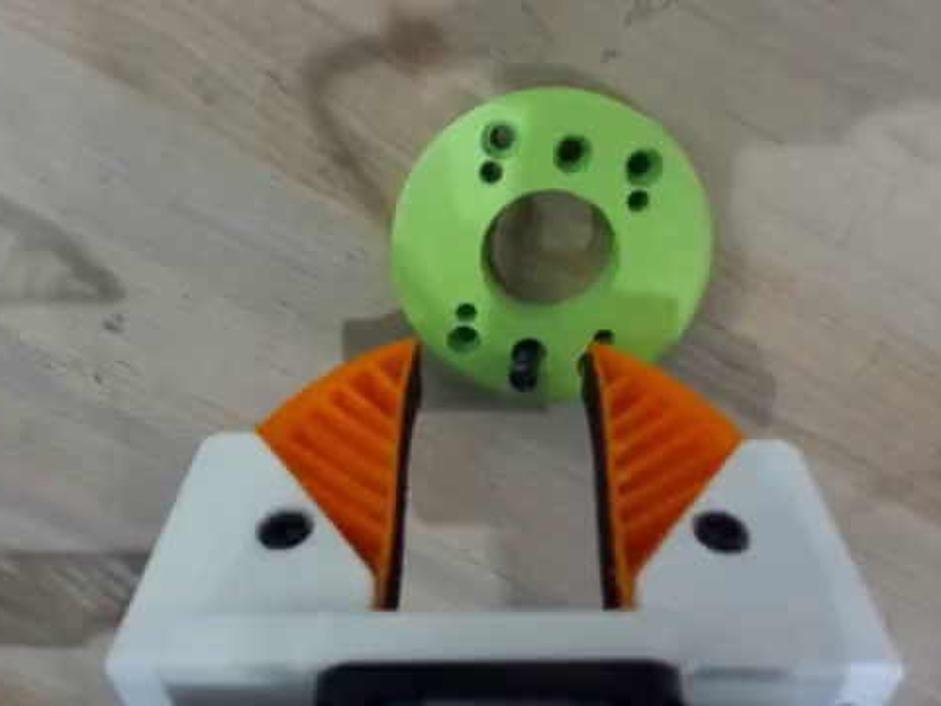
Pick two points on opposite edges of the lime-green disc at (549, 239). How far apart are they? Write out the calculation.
Actual size ≈ 8.8 cm
Edge pixels: (404, 311), (693, 170)
Size in the image = sqrt((693 - 404)^2 + (311 - 170)^2) = 322 px
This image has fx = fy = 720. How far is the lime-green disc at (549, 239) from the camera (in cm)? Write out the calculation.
Distance from the camera = focal length * actual size / size in the image = 720 * 8.8 / 322 = 19.7 cm
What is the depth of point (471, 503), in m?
0.246
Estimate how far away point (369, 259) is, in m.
0.221
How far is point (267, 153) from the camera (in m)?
0.212
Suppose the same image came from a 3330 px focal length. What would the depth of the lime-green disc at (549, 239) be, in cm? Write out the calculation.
Distance from the camera = focal length * actual size / size in the image = 3330 * 8.8 / 322 = 91.0 cm
